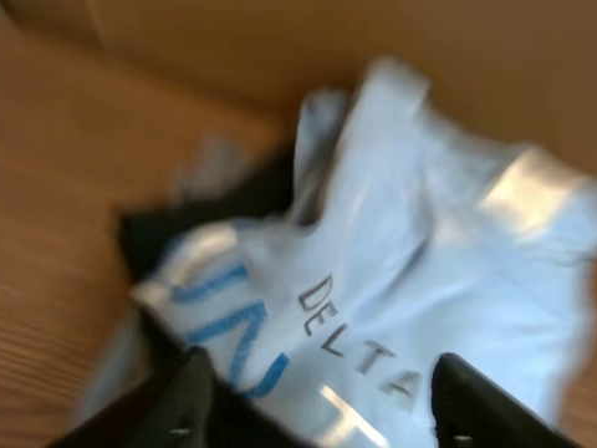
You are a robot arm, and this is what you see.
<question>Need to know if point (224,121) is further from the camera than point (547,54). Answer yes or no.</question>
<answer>Yes.</answer>
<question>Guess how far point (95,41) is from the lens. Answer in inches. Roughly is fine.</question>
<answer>14</answer>
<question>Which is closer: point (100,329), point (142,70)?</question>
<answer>point (100,329)</answer>
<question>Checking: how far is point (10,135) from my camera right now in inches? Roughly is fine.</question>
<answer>12</answer>
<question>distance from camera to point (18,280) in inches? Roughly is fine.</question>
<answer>11</answer>
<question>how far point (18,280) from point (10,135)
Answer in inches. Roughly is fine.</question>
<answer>4</answer>
